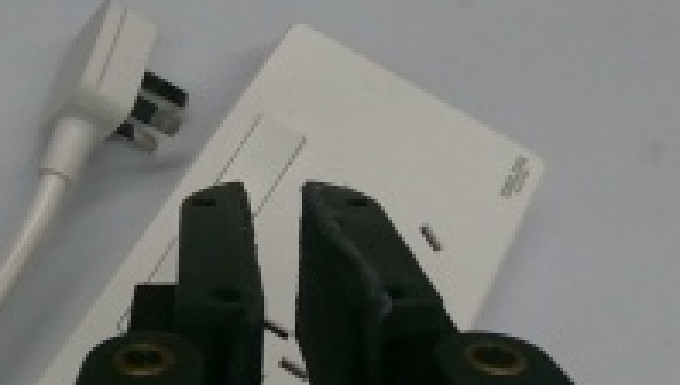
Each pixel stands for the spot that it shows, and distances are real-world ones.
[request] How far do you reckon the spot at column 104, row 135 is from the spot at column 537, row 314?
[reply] 13.6 cm
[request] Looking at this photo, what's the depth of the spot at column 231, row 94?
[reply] 23.8 cm
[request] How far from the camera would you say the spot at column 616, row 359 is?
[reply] 22.9 cm
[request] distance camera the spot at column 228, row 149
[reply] 20.1 cm
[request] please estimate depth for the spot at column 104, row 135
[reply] 20.0 cm
